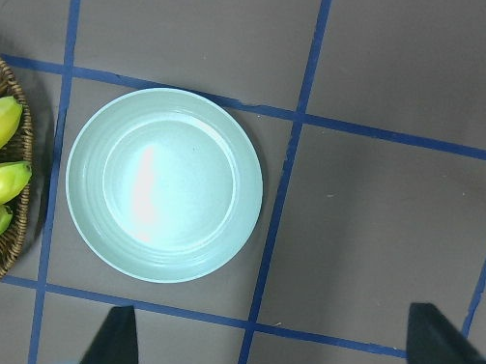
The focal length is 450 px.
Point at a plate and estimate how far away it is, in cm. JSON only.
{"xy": [165, 182], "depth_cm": 46.8}
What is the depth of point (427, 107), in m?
0.459
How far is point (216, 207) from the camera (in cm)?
47.2
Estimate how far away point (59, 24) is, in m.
0.445
